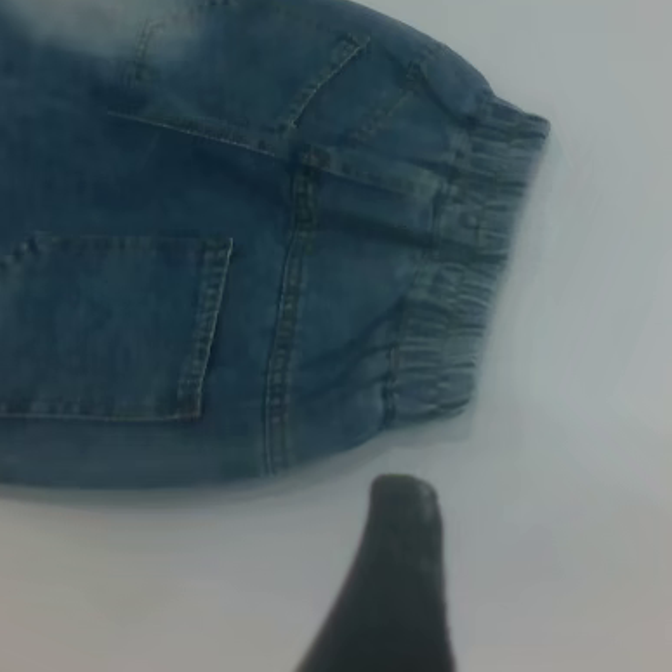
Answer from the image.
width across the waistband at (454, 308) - 4 cm
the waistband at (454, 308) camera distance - 53 cm
